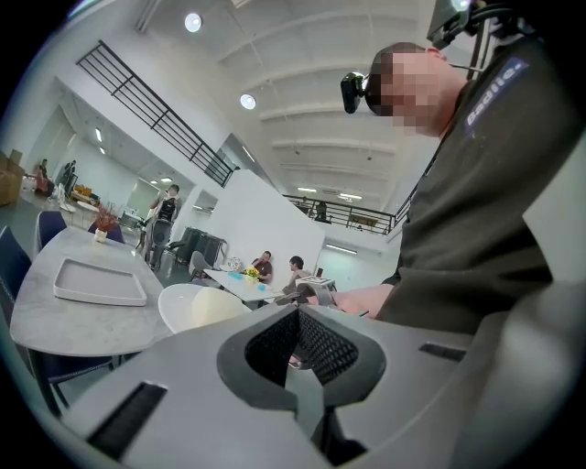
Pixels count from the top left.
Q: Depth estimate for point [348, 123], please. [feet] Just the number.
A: 11.8
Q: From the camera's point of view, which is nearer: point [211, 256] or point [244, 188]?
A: point [211, 256]
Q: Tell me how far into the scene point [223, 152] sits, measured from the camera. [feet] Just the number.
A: 14.2
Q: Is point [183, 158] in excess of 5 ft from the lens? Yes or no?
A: yes
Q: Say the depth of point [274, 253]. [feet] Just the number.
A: 10.2
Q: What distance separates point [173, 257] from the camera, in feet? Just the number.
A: 9.4
